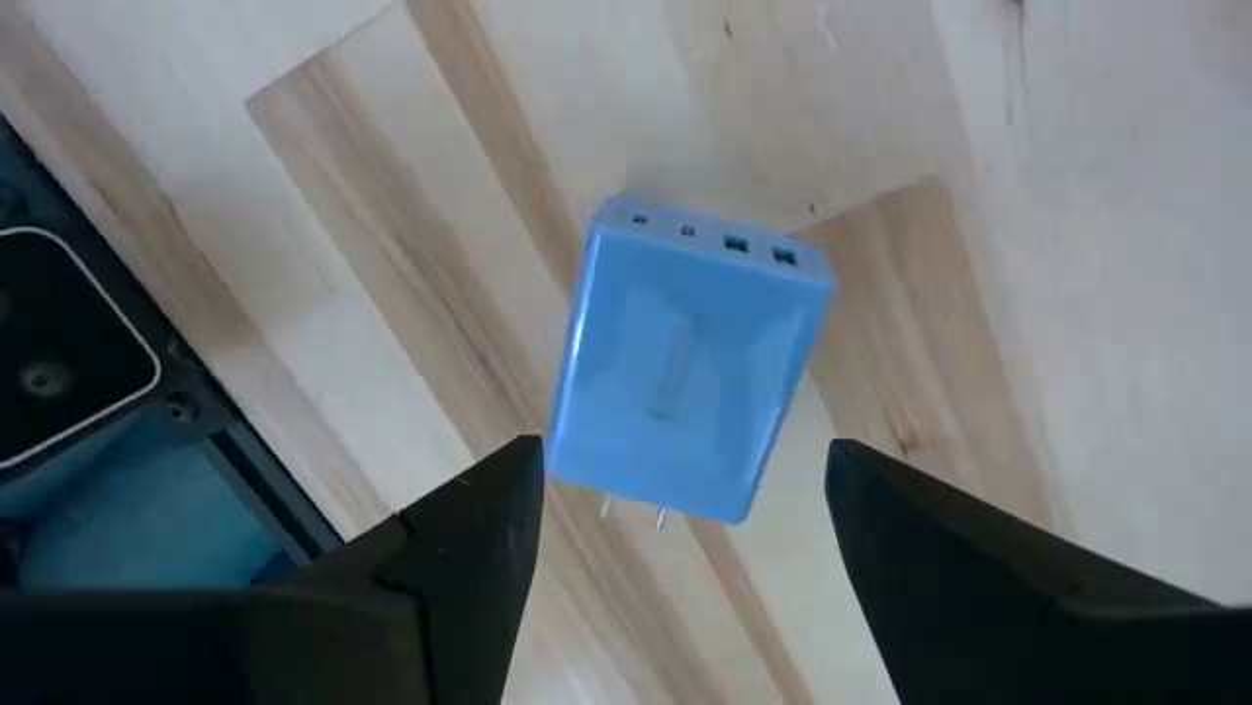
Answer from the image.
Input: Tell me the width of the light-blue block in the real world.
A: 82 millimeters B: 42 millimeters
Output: B
